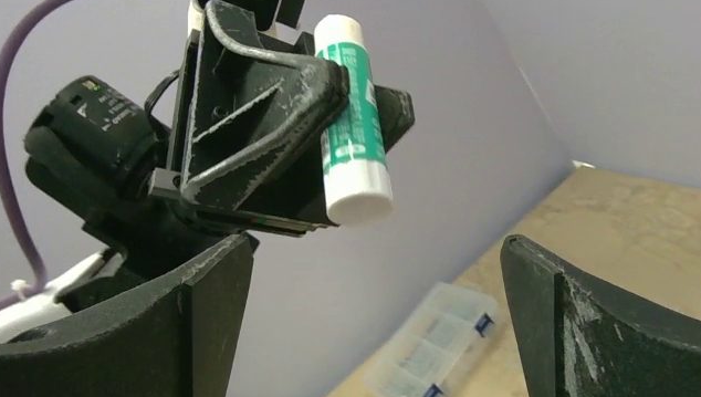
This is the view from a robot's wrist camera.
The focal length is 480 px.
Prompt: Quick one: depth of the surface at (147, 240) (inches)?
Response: 11.5 inches.

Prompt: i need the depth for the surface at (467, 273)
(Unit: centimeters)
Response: 82.2 centimeters.

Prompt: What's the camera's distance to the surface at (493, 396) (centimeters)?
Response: 58.7 centimeters.

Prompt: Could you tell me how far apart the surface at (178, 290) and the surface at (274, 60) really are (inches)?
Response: 3.6 inches.

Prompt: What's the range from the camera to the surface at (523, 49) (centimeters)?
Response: 77.6 centimeters.

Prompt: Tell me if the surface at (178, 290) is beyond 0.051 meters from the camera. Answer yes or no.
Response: Yes.

